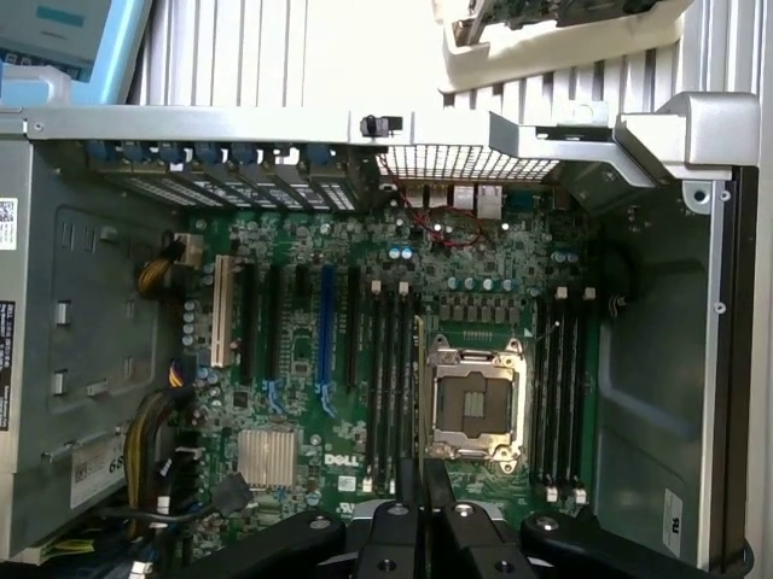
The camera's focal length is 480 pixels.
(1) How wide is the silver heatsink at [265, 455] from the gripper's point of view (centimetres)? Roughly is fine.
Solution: About 5 centimetres.
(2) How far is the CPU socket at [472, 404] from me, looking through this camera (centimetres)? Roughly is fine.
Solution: About 36 centimetres.
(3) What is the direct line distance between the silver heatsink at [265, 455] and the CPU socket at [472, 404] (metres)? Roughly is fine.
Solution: About 0.17 metres.
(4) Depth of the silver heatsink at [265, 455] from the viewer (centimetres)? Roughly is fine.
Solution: About 37 centimetres.
